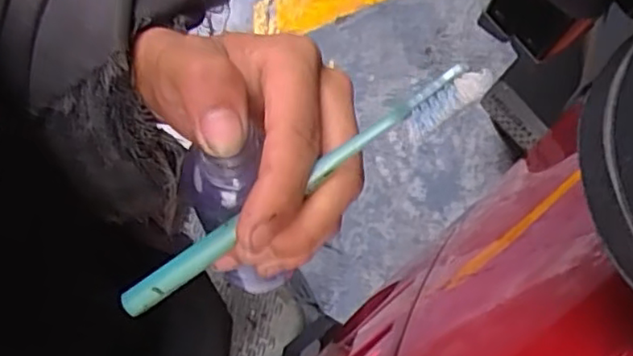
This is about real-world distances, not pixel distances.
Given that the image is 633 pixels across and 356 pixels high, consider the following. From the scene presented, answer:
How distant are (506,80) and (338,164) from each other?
1146 mm

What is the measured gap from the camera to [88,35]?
345 mm

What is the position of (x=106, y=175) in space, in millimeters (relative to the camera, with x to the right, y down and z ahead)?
(-128, -1, 393)

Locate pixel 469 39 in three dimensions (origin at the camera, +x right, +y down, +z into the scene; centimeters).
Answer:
(43.3, -39.4, 183.1)

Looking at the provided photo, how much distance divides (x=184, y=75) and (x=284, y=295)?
36.11 inches

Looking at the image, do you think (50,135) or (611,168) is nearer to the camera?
(611,168)

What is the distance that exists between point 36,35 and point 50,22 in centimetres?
1.1

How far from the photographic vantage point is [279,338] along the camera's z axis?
1101mm

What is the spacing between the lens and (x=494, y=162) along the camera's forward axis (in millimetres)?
1824

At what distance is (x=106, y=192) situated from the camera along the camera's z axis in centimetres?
40.7

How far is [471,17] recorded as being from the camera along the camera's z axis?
185.6 cm

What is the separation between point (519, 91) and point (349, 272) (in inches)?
27.96

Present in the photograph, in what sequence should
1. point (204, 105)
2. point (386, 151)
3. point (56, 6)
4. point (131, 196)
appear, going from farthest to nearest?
point (386, 151) → point (131, 196) → point (56, 6) → point (204, 105)

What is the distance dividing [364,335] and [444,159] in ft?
4.353

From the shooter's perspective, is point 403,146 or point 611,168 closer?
point 611,168

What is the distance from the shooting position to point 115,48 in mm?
342

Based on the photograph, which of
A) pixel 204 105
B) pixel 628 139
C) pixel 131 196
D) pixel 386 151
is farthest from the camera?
pixel 386 151

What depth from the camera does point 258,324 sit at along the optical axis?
1106 millimetres

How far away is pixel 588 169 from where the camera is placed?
300 mm

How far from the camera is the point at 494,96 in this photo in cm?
137.4

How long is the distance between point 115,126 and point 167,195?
0.073 m

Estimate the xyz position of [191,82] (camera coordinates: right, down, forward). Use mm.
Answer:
(-47, -36, 240)

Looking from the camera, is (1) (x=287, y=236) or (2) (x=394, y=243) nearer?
(1) (x=287, y=236)
